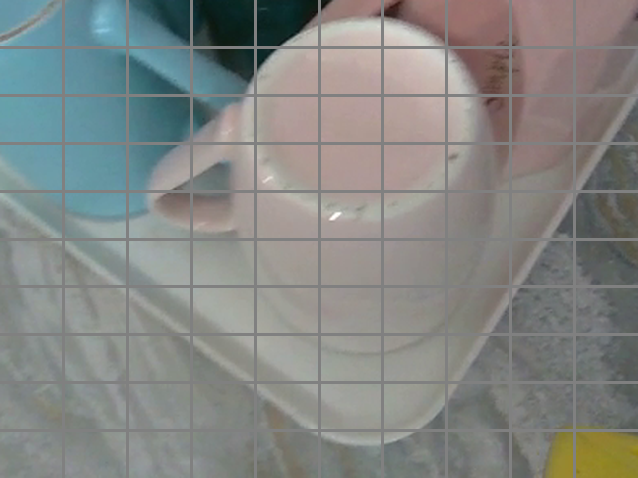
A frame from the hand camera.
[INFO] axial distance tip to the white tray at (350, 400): 10.4 centimetres.
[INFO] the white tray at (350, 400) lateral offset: Right 4.1 centimetres.
